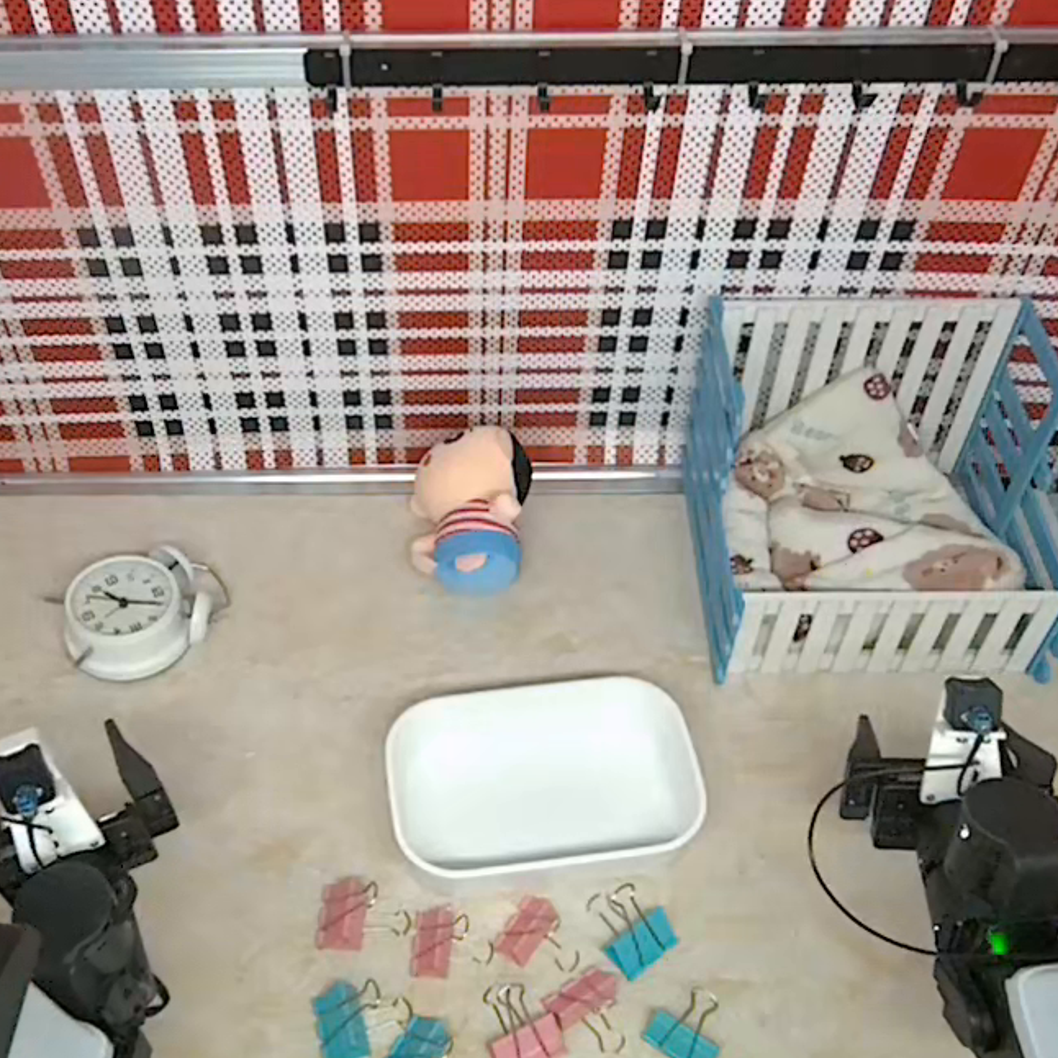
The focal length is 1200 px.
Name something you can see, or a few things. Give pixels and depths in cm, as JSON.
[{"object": "printed crib blanket", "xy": [842, 490], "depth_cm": 119.1}, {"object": "white alarm clock", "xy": [130, 618], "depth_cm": 107.6}, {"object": "black hook rail", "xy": [326, 71], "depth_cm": 89.9}, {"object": "pink baby doll toy", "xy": [472, 482], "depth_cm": 113.1}]
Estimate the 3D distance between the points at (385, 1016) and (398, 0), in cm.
75.6
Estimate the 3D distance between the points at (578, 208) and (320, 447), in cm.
38.8
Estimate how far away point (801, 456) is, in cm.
117.3
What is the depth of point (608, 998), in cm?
89.6
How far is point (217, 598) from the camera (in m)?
1.110
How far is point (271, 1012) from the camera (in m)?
0.884
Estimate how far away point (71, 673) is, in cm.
107.3
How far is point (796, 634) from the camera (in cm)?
104.5
